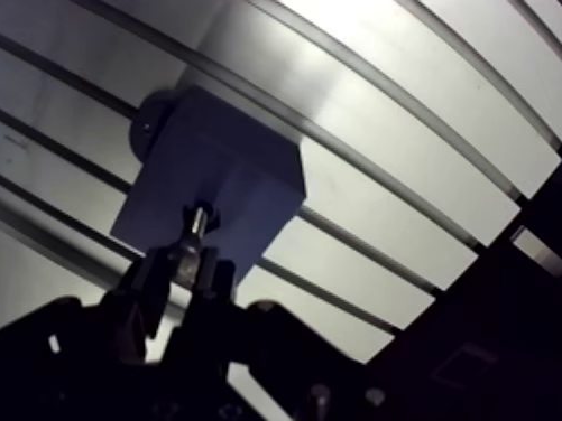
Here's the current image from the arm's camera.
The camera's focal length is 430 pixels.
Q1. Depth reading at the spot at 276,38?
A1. 23.4 centimetres

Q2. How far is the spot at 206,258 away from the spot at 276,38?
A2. 14.0 centimetres

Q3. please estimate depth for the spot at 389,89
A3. 25.6 centimetres

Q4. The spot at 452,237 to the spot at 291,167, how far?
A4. 14.9 centimetres

